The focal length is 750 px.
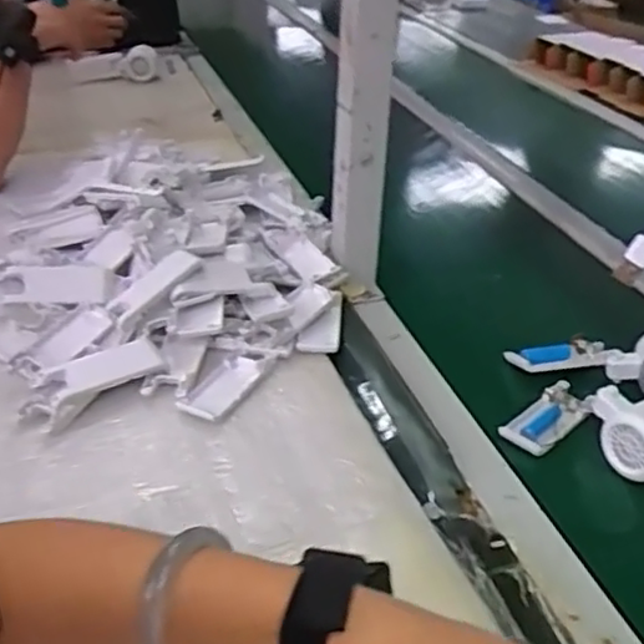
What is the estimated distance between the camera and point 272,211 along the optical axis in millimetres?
897

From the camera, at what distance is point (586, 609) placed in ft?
1.583

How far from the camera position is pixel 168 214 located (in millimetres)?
824

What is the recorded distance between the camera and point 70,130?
1221 millimetres

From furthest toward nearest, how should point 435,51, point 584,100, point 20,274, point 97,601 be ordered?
point 435,51
point 584,100
point 20,274
point 97,601

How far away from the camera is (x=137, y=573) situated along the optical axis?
359 mm

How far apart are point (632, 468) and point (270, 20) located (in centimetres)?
221.0

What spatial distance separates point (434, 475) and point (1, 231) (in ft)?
1.903

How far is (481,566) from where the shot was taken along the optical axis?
0.506m

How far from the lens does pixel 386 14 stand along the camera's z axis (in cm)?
68.9

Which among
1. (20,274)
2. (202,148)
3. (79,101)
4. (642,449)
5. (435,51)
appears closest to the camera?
(642,449)

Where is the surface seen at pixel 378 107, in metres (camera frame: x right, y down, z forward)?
(0.053, -0.200, 0.713)

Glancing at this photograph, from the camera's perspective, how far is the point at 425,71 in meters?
2.237

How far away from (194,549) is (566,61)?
1536 millimetres

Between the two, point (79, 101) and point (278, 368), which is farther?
point (79, 101)

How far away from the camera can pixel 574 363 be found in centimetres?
71.2

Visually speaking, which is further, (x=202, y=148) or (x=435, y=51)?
(x=435, y=51)

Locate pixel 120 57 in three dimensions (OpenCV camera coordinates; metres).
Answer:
(-0.374, -0.488, 1.429)

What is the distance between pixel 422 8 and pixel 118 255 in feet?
5.508

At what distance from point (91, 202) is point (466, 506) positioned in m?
0.564

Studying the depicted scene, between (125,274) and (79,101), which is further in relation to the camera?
(79,101)

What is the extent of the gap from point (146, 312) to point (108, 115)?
2.363 ft

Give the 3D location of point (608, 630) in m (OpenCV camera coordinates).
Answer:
(0.184, 0.198, 0.470)
